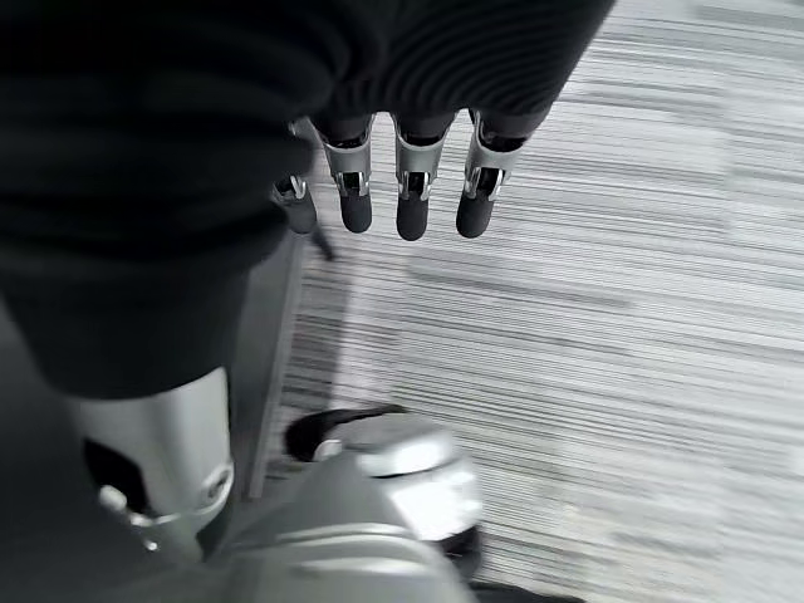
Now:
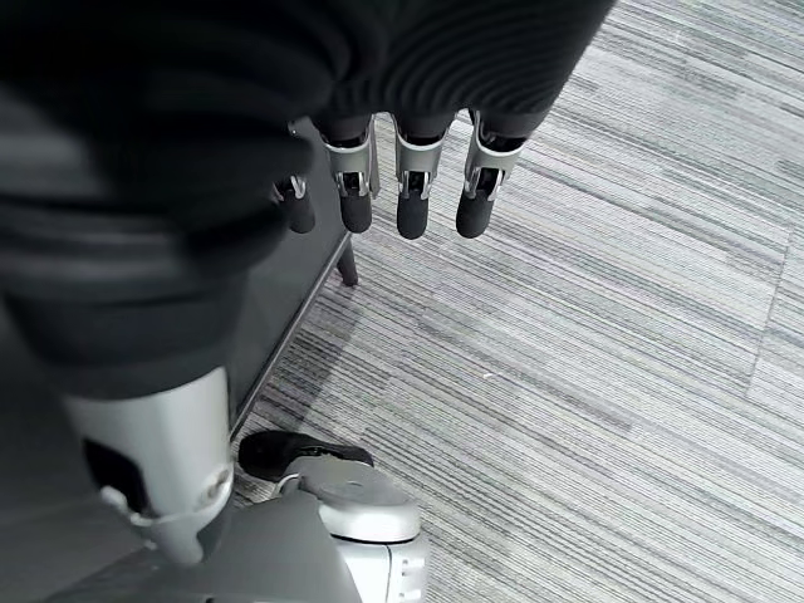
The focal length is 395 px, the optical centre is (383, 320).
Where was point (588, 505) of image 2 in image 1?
[614, 386]
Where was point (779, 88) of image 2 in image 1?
out of view
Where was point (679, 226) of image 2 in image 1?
[624, 101]
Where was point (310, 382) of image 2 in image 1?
[326, 361]
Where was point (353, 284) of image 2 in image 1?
[333, 257]
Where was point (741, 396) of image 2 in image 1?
[726, 242]
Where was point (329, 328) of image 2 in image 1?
[327, 306]
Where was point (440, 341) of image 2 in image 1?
[434, 283]
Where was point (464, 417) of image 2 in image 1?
[480, 346]
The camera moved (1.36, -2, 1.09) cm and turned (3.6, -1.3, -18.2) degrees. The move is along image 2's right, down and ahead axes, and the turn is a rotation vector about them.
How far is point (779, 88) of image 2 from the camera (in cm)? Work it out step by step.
Match in image 1: out of view, so can't triangulate
Estimated depth ≈ 67.4 cm
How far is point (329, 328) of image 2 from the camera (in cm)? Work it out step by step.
Match in image 1: (327, 306)
Lens distortion: small
Corrected for the turn = (327, 306) rotated by (-3.6, 1.3, 18.2) degrees = (339, 315)
Disparity in y = 315 - 328 = -13 px
Pixels from centre = 315 - 320 = -5 px
Depth = (focal length × move down - pixels from centre × move ahead) / disparity = (395 × (-2) - (-5) × 1.09) / (-13) = (-790 - (-5.45)) / (-13) = -784.55 / (-13) = 60.3 cm
